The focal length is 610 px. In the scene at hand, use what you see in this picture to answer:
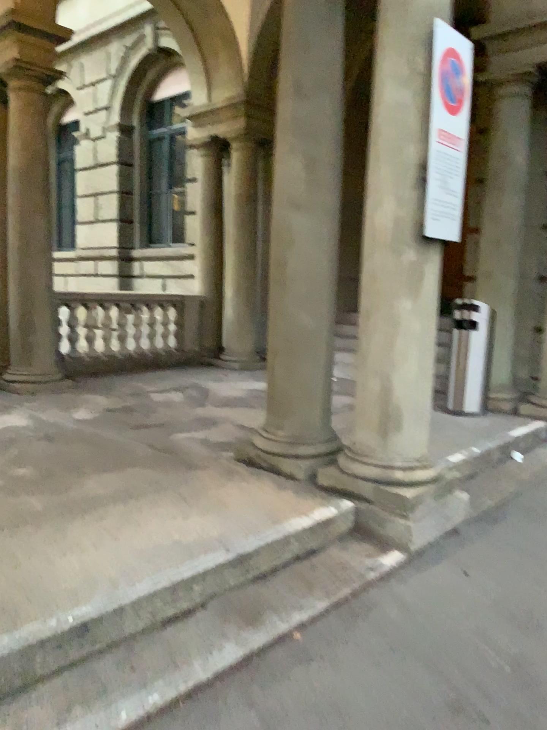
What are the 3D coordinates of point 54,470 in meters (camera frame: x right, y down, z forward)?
(-1.29, 0.67, 3.57)

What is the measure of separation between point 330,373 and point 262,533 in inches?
47.7

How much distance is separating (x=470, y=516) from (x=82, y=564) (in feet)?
6.97

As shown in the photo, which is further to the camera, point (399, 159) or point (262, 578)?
point (399, 159)

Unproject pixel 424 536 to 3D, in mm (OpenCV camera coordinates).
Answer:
(761, 896, 3029)

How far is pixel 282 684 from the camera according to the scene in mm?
2027

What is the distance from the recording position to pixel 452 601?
8.56ft

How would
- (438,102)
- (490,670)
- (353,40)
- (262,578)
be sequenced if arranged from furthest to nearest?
(353,40) → (438,102) → (262,578) → (490,670)

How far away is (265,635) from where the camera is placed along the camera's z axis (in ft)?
7.37

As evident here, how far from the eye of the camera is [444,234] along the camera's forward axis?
121 inches

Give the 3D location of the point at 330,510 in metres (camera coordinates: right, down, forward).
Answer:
(0.30, 0.79, 3.12)

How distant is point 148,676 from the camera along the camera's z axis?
6.50 ft

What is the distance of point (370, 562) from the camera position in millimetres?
2854

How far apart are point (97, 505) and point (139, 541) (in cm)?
52

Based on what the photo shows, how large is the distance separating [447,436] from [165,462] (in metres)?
2.26

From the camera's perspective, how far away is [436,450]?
4398mm

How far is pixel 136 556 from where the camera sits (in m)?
2.47

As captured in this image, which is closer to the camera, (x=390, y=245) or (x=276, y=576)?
(x=276, y=576)

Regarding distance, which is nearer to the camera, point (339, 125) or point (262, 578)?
point (262, 578)

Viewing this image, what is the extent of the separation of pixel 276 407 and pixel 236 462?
457mm

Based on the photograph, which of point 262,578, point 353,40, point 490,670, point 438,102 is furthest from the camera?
point 353,40

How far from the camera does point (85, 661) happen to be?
2008 millimetres

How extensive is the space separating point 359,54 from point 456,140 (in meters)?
0.84
